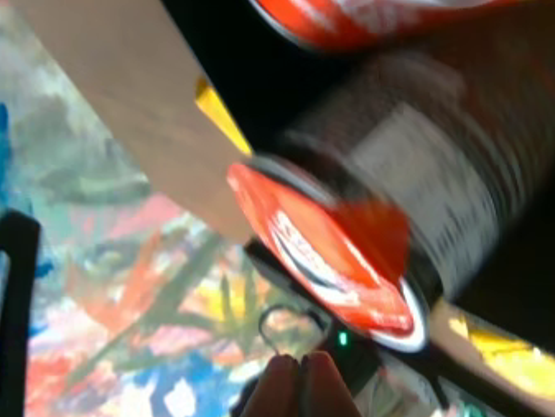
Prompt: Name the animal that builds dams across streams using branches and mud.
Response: The beaver

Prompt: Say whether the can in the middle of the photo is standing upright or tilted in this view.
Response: Tilted in this view

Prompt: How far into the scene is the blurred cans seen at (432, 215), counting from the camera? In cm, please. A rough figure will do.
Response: 12 cm.

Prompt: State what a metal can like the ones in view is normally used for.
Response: A metal can like these is normally used to hold and preserve food or drink.

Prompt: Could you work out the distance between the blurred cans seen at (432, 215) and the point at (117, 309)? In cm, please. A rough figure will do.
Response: 130 cm.

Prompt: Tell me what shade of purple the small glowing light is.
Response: The small glowing light is green, not purple.

